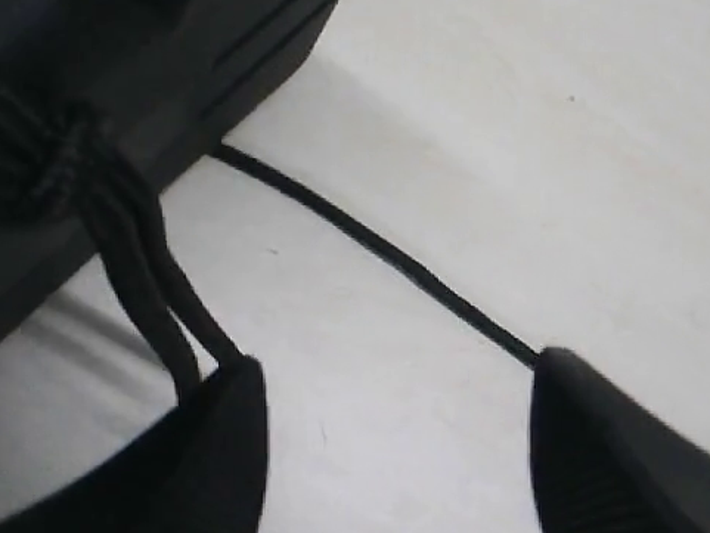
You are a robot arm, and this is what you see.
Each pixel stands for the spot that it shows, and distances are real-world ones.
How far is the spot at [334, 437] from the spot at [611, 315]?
The distance is about 15.5 cm.
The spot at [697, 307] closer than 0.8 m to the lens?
yes
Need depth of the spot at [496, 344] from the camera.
Maybe 33.5 cm.
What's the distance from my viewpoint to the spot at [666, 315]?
It's roughly 37.2 cm from the lens.
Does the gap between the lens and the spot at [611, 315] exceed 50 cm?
no
